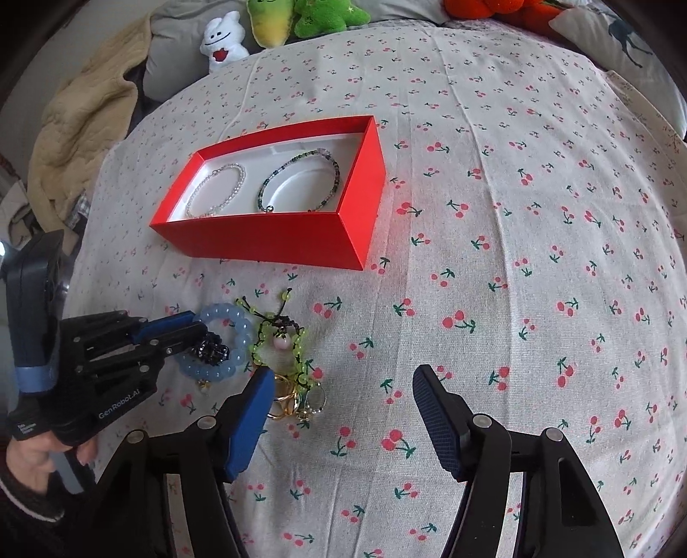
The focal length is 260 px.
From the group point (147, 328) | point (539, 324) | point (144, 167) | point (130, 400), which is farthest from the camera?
point (144, 167)

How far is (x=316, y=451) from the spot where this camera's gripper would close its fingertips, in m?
0.051

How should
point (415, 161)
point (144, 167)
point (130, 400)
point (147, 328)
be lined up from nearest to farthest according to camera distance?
1. point (130, 400)
2. point (147, 328)
3. point (415, 161)
4. point (144, 167)

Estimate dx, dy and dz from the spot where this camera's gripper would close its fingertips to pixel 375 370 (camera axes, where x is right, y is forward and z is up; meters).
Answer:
(0.016, 0.016, -0.002)

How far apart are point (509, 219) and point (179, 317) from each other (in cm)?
25.2

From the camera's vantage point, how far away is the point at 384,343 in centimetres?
14.8

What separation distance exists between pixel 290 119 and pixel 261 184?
0.420ft

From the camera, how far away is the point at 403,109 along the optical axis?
0.212m

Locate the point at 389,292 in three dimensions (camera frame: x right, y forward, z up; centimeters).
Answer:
(2.6, 15.6, 0.6)

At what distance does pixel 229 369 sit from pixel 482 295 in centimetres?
17.1

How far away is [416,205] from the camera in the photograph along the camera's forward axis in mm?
174

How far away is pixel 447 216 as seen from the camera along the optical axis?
16.4 cm

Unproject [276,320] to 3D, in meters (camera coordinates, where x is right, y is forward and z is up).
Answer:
(-0.046, 0.172, -0.012)

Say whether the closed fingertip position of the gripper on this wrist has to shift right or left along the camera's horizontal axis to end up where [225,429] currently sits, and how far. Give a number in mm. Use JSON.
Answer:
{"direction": "left", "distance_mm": 39}

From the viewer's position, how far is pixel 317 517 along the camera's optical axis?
11.3 cm

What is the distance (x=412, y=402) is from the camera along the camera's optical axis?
0.133m

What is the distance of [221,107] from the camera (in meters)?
0.308

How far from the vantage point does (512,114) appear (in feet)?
0.608

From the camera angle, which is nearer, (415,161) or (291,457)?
(291,457)

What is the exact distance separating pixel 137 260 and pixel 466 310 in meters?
0.333

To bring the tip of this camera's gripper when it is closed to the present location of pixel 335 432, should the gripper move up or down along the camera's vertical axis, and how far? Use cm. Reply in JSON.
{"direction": "down", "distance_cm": 3.6}

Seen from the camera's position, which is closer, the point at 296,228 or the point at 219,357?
the point at 296,228

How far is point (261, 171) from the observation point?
18.3 centimetres

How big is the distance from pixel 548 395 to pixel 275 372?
16.8cm

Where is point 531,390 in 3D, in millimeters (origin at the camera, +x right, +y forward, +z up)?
(106, 117, -50)

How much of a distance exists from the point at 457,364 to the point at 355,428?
0.067m

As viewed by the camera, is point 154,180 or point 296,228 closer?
point 296,228
